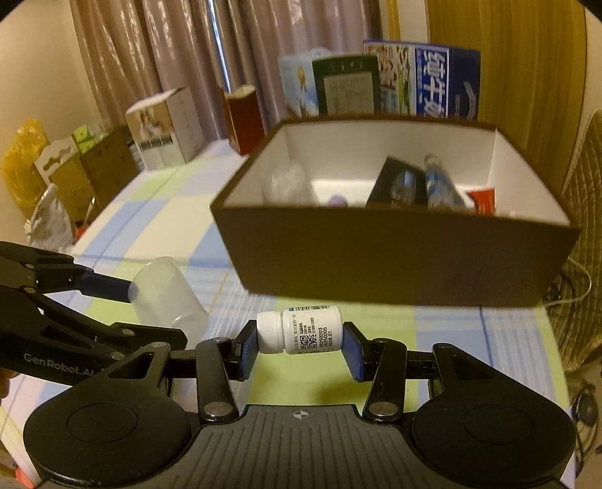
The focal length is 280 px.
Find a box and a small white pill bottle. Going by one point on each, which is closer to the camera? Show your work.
Box: at (377, 253), depth ≈ 23.1 cm
Small white pill bottle: at (314, 328), depth ≈ 13.1 cm
Compare the depths: 13.1 < 23.1
Closer to the camera: small white pill bottle
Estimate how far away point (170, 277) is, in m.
0.19
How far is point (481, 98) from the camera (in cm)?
48.6
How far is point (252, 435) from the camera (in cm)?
4.9
